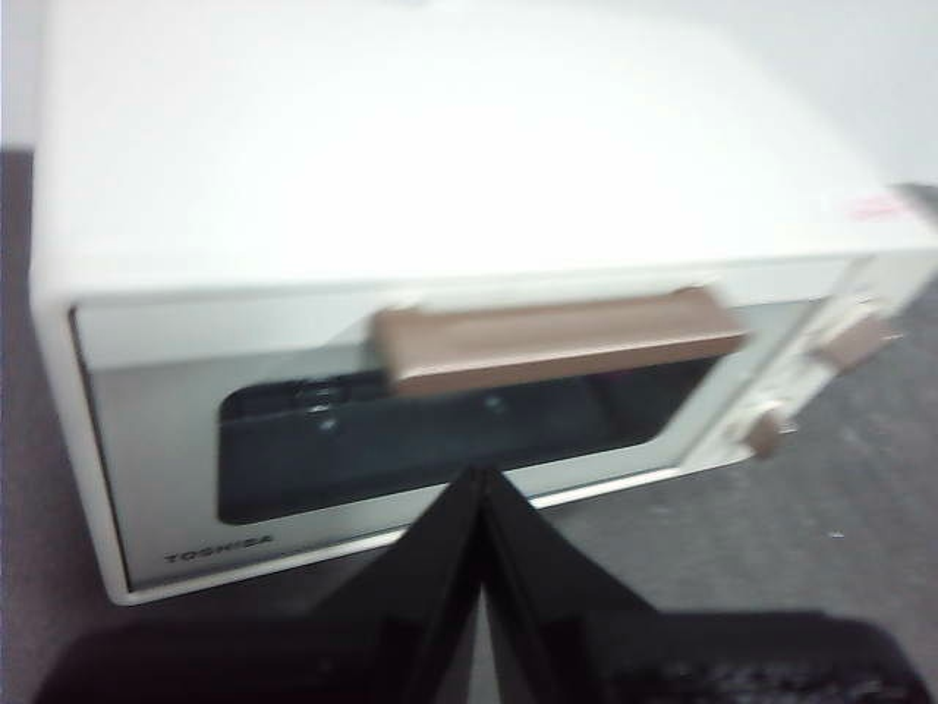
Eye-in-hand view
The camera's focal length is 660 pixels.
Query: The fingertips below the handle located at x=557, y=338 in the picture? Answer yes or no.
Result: yes
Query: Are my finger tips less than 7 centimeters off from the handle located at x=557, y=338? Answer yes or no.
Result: no
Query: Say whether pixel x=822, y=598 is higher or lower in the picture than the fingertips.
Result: lower
